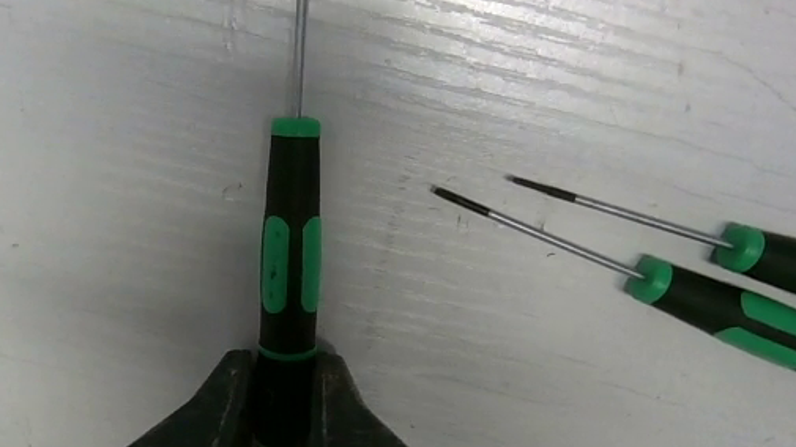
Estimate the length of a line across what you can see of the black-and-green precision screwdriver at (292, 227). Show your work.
Actual span ≈ 1.2 cm
Edges: (264, 227), (321, 229)
Apparent span = √((321 - 264)² + (229 - 227)²) = 57 px
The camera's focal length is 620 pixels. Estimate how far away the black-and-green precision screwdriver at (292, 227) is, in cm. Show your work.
Depth = focal length · actual span / apparent span = 620 · 1.2 / 57 = 13.1 cm
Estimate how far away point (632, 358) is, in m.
0.145
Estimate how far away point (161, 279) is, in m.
0.142
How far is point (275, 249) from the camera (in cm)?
12.8
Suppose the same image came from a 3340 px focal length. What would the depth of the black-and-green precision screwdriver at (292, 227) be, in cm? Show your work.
Depth = focal length · actual span / apparent span = 3340 · 1.2 / 57 = 70.3 cm
